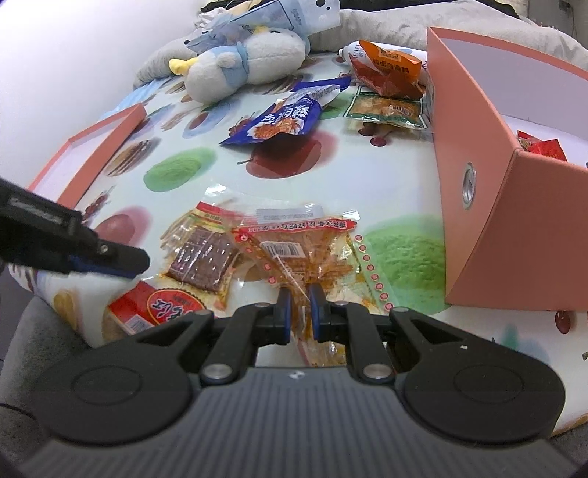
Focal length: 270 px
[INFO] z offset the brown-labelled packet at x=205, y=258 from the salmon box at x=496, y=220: 12.1 cm
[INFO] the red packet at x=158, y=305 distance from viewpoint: 19.0 cm
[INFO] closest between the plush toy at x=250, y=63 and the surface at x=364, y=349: the surface at x=364, y=349
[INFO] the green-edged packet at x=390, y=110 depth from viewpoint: 28.8 cm
